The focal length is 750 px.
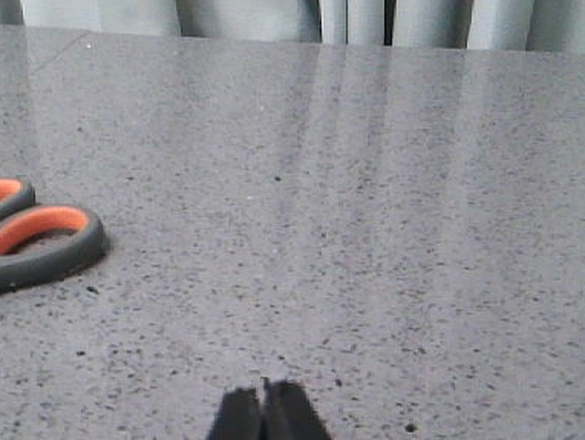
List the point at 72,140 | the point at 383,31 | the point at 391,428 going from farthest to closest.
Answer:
the point at 383,31 → the point at 72,140 → the point at 391,428

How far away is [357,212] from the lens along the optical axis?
0.340 metres

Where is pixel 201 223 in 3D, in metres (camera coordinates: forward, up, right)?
(0.327, -0.001, -0.040)

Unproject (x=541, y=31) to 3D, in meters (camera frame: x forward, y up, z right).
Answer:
(0.611, 0.149, 0.197)

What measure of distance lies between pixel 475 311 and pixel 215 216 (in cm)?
12.3

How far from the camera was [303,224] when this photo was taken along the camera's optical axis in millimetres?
328

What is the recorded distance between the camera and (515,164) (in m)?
0.394

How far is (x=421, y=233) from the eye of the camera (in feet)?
1.060

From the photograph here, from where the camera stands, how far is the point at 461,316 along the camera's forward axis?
0.880ft

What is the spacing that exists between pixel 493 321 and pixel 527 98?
26.5 centimetres

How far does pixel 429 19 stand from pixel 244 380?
0.450 metres

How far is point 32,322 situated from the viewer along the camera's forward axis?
25.9cm

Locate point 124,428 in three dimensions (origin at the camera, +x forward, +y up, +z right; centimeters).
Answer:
(21.5, -6.0, -4.9)

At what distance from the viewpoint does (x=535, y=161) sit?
15.68 inches

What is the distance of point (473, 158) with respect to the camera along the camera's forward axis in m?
0.401

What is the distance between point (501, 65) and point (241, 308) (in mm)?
367

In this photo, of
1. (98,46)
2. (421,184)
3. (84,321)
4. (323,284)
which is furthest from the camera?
(98,46)

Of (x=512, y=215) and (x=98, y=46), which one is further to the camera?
(x=98, y=46)

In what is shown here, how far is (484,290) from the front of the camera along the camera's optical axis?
11.19 inches

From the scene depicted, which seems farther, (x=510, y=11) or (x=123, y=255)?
(x=510, y=11)

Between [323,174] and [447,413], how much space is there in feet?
0.580

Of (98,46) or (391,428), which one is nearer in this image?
(391,428)

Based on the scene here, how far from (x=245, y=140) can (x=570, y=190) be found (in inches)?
6.71
